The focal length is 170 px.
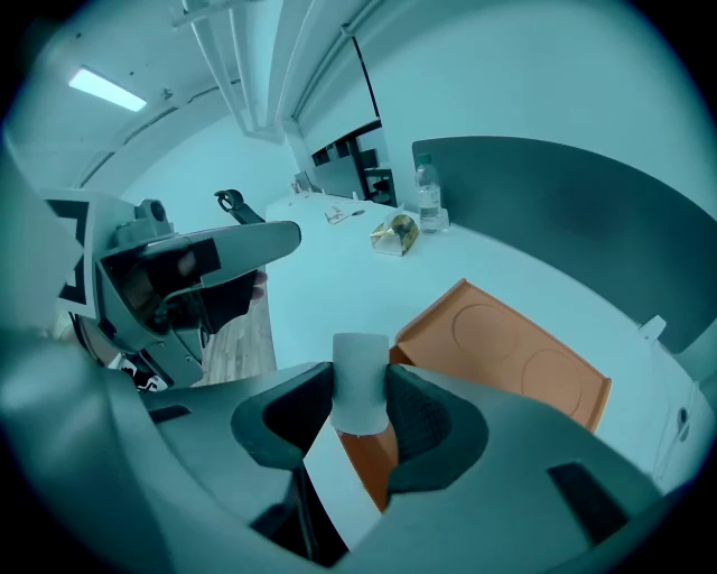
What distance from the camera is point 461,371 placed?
0.16 meters

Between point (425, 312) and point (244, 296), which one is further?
point (425, 312)

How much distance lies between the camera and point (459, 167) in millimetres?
334

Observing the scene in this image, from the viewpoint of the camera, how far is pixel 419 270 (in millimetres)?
384

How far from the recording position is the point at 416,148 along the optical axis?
0.40 metres

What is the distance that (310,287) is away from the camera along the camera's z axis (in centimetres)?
45.8

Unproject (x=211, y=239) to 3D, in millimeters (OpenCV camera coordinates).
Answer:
(-84, -24, 76)

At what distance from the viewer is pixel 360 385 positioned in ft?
0.31

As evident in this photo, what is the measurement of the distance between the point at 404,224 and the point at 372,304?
24.7 centimetres

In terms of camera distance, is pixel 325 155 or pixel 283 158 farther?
pixel 283 158

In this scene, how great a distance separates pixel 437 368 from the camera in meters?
0.17

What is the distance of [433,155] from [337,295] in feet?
1.46

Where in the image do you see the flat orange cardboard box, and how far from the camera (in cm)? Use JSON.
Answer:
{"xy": [510, 350], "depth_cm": 15.0}

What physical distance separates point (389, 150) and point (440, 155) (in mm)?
645

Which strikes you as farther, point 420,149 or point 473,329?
point 420,149

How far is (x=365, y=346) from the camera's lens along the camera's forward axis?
98mm

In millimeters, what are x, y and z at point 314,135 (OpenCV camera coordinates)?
(-527, -1675, 1555)

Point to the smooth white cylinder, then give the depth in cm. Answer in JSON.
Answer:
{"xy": [361, 361], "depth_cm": 9.6}

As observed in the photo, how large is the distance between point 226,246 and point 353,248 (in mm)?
473
